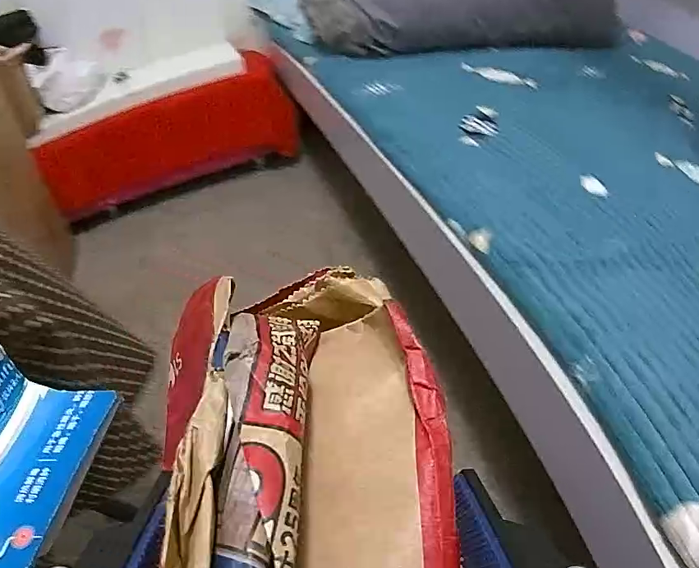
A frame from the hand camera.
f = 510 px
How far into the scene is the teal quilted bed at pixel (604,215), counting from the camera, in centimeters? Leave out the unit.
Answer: 63.8
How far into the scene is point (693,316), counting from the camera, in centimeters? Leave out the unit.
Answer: 48.9
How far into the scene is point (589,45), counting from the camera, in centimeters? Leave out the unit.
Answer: 120.5
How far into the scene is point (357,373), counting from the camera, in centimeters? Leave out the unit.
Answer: 11.7
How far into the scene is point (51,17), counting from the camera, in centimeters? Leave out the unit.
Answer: 129.1
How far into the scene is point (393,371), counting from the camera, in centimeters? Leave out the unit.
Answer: 11.6
